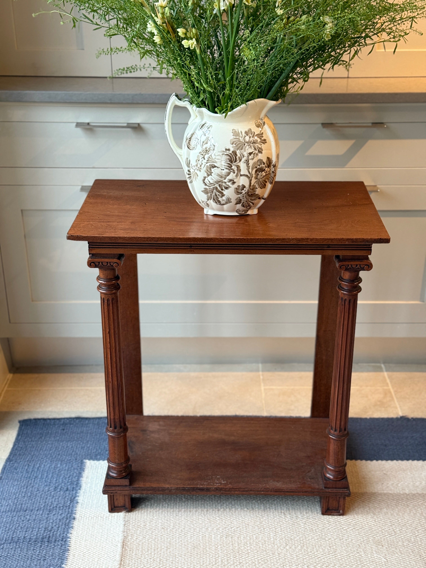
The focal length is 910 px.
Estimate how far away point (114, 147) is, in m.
2.396
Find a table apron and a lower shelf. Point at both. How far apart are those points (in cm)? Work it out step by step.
Table apron: at (225, 248), depth ≈ 187.7 cm
Lower shelf: at (226, 456), depth ≈ 219.3 cm
Gap in the image plane ≈ 48.7 cm
Depth gap = 219.3 - 187.7 = 31.6 cm
Straight-line distance = √(gap in the image plane² + depth gap²) = √(48.7² + 31.6²) = 58.1 cm
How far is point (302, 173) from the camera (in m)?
2.417
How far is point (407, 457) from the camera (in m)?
2.335
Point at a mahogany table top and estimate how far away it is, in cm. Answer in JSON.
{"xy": [199, 232], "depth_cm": 186.4}
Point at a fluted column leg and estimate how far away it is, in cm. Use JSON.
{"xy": [342, 376], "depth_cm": 200.8}
